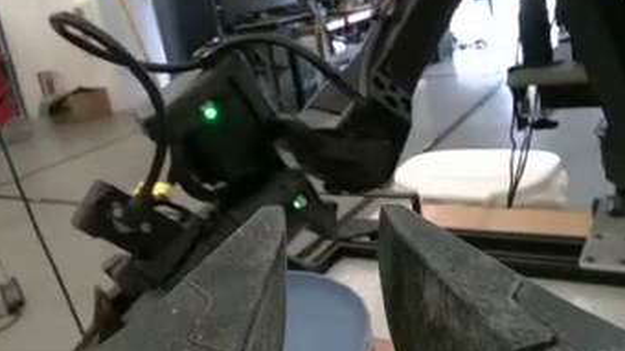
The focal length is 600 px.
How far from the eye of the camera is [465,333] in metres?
0.07

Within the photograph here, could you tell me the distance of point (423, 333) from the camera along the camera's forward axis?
0.09 m

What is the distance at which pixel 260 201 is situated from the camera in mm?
384

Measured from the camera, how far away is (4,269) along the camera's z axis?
129.70 inches

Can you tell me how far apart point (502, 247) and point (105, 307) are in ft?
1.54

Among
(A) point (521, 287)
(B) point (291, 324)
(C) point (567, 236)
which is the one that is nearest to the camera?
(A) point (521, 287)

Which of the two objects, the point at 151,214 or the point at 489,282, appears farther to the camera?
the point at 151,214

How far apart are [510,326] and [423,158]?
1698mm

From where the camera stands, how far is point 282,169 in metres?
0.40

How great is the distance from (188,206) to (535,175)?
1.16m

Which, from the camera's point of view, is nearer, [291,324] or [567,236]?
[291,324]

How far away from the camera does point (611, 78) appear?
0.51m

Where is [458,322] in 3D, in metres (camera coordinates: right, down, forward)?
(0.017, 0.018, 0.074)

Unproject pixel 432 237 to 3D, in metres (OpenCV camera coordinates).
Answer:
(0.018, 0.009, 0.093)

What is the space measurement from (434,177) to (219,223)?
1.22 metres

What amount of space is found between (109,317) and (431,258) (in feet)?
1.23

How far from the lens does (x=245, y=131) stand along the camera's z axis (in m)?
0.38

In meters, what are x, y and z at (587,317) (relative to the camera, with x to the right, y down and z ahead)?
(0.031, 0.016, 0.069)

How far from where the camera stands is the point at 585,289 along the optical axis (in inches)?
24.32

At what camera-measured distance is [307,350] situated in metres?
0.44

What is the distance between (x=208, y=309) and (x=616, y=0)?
0.49 m

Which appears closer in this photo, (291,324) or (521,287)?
(521,287)

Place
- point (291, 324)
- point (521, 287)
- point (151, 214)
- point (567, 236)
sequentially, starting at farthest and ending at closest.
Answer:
1. point (567, 236)
2. point (291, 324)
3. point (151, 214)
4. point (521, 287)
